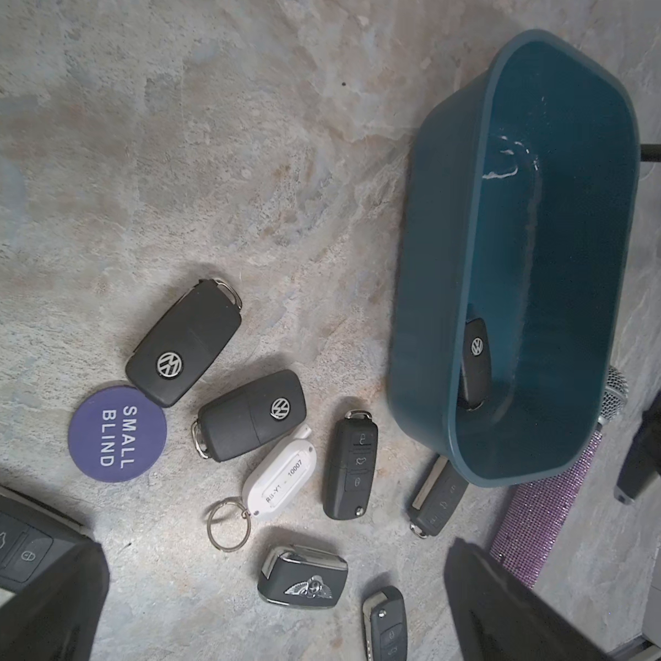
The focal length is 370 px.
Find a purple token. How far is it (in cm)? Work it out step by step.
Position in the image: (117, 428)
Edges: (79, 406), (152, 464)
Size in the image = sqrt((152 - 79)**2 + (464 - 406)**2) = 93 px
Actual size ~ 4.6 cm
Distance from the camera = focal length * actual size / size in the image = 370 * 4.6 / 93 = 18.3 cm
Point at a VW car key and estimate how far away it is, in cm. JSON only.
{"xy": [0, 535], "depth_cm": 16.0}
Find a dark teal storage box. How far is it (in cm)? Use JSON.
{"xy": [525, 157], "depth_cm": 30.0}
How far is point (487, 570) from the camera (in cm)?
7.7
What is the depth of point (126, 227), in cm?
18.2
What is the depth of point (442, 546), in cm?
31.4
